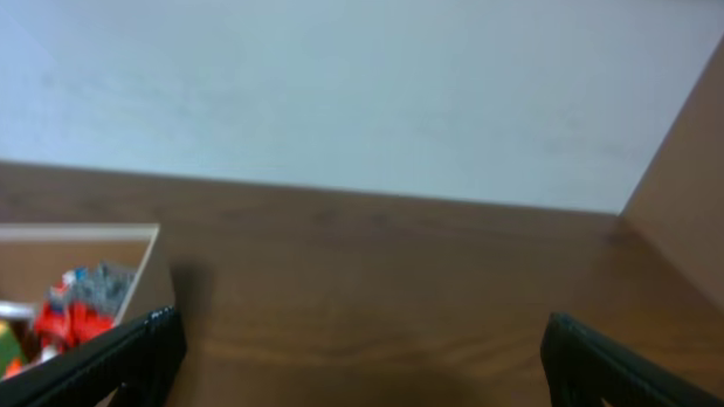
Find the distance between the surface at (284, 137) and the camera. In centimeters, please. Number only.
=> 60.2
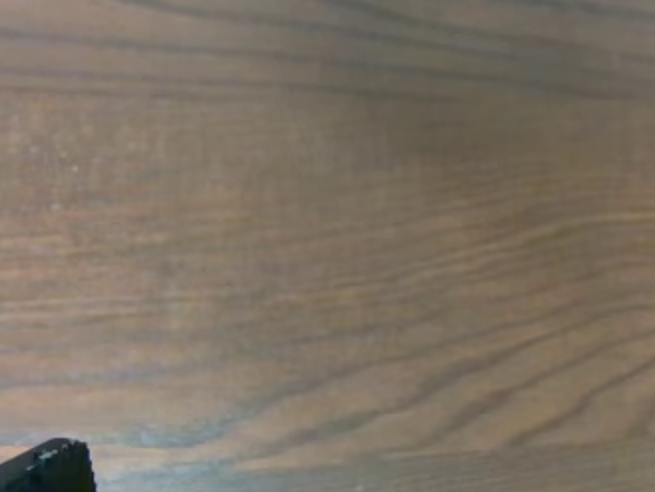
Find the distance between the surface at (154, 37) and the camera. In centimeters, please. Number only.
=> 35.9
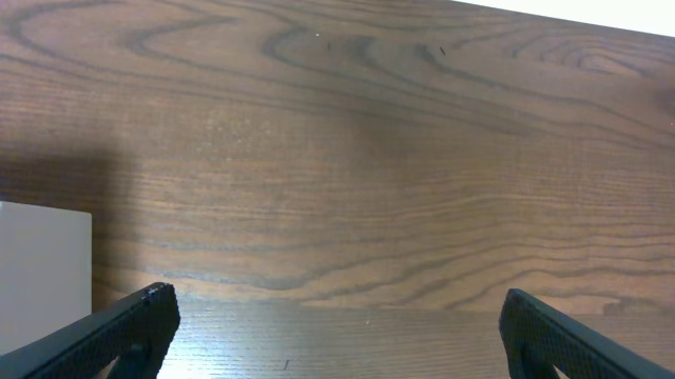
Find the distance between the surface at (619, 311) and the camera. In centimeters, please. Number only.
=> 36.8
